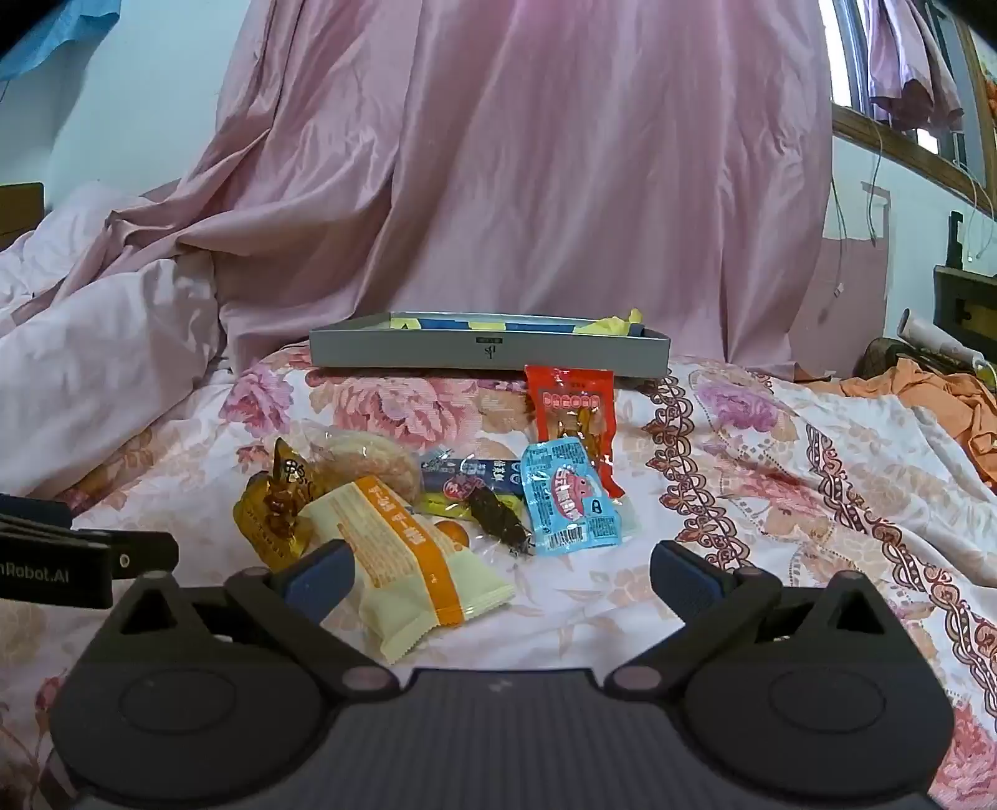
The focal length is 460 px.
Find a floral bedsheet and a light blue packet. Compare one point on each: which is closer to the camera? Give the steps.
Floral bedsheet: pixel (787, 479), depth ≈ 37.5 cm
Light blue packet: pixel (572, 513), depth ≈ 32.6 cm
Depths: 32.6 < 37.5
Answer: light blue packet
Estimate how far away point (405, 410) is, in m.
0.430
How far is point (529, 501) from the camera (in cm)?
33.8
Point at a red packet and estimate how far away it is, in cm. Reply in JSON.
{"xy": [572, 400], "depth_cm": 39.8}
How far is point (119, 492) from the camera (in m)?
0.314
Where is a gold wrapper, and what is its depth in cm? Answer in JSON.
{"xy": [271, 501], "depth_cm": 27.9}
